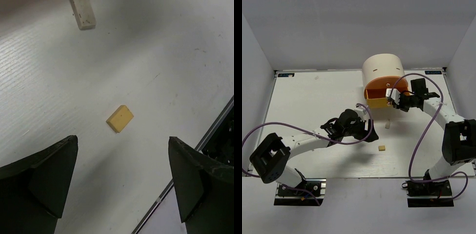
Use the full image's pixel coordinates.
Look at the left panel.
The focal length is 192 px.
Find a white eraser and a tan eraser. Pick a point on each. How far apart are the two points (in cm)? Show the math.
White eraser: pixel (83, 14), depth ≈ 22.4 cm
Tan eraser: pixel (119, 118), depth ≈ 25.3 cm
Gap across the image ≈ 12.9 cm
Depth gap = 25.3 - 22.4 = 2.9 cm
Distance = √(gap across the image² + depth gap²) = √(12.9² + 2.9²) = 13.2 cm
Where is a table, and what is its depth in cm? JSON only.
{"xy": [35, 87], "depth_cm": 20.8}
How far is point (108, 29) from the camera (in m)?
0.254
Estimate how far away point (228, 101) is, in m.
0.417
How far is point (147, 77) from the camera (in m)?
0.292
